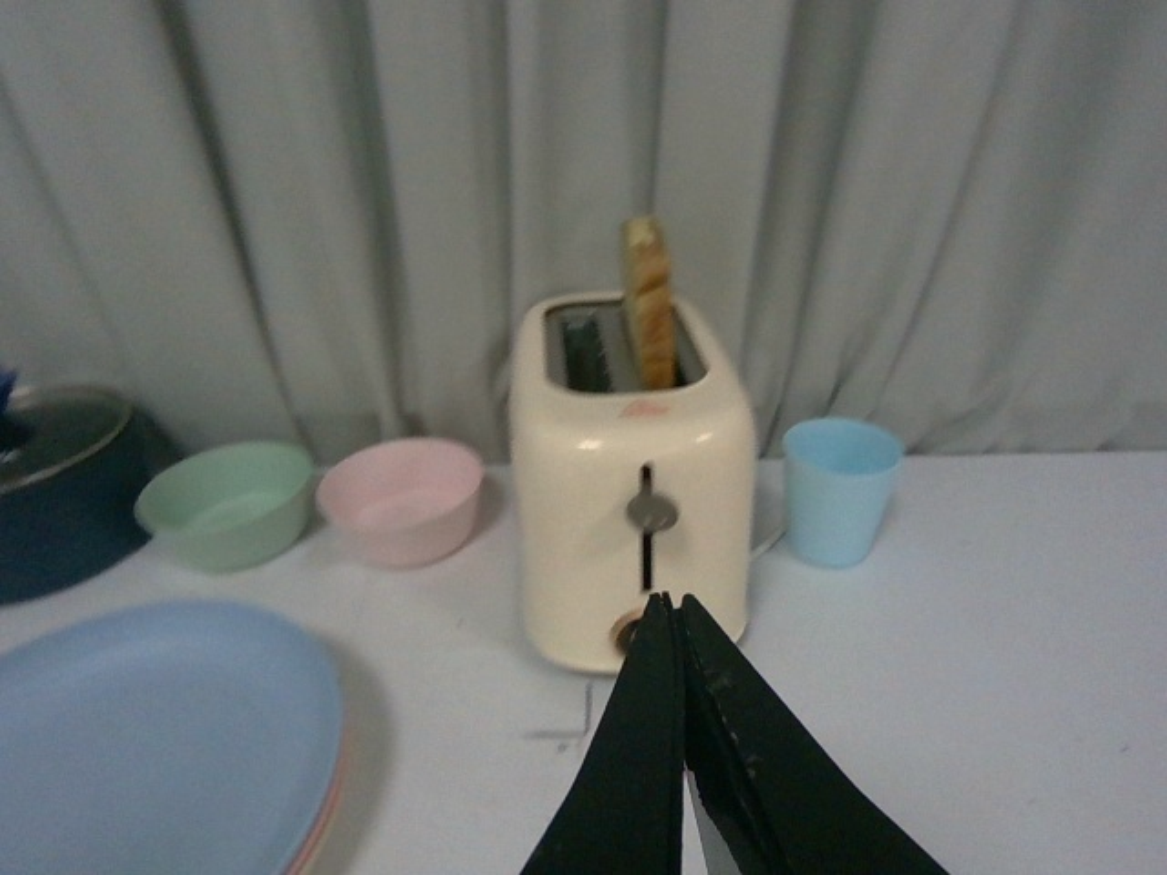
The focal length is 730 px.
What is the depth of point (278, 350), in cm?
56.4
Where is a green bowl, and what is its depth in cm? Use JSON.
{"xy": [225, 509], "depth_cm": 57.6}
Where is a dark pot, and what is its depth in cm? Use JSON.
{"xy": [75, 473], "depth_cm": 48.9}
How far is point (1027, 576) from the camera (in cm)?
48.7
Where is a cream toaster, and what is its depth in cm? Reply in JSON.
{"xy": [633, 478], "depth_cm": 34.7}
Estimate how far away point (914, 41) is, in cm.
42.2
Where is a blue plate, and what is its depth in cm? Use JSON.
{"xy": [172, 730], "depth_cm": 39.3}
